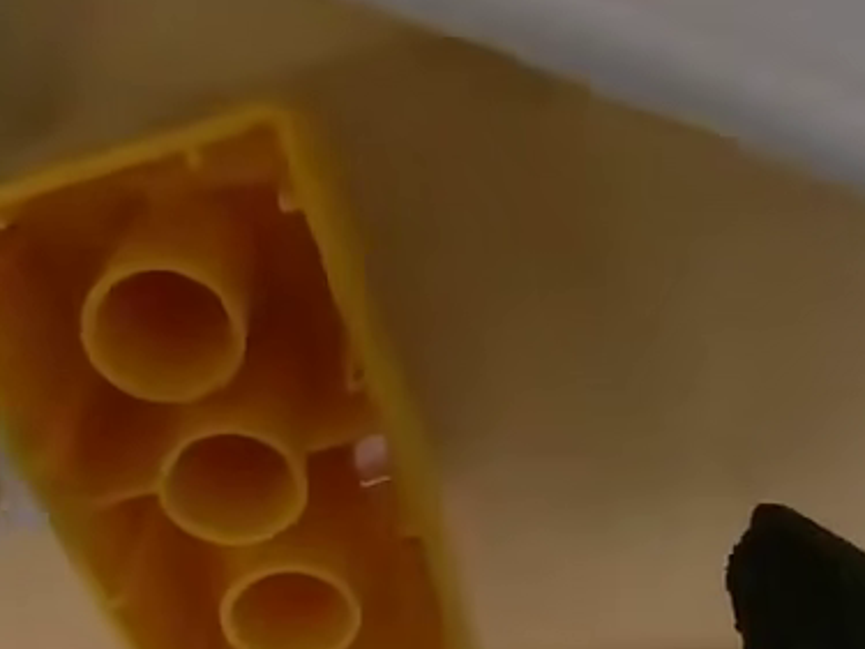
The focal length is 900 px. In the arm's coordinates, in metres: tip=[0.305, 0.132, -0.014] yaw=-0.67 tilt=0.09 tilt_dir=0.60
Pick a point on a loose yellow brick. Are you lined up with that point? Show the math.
Loose yellow brick: pixel (229, 601)
Where the gripper would land: (319, 557)
Offset right in the picture ≈ -0.009 m
Offset up in the picture ≈ 0.002 m
Picture right, in the arm's axes = (cos(yaw), sin(yaw)) = (cos(-0.67), sin(-0.67)) = (0.784, -0.621)
Picture up, in the arm's axes = (-sin(yaw), cos(yaw)) = (0.621, 0.784)
Move = offset right * picture right + offset up * picture up = -0.009 * (0.784, -0.621) + 0.002 * (0.621, 0.784) = (-0.006, 0.007) m
Goal = tip + move = (0.305, 0.132) + (-0.006, 0.007) = (0.299, 0.139) m
Distance to move = sqrt((-0.006)^2 + 0.007^2) = 0.009 m
Lined up (within 0.02 m)? 0.009 < 0.02, so yes
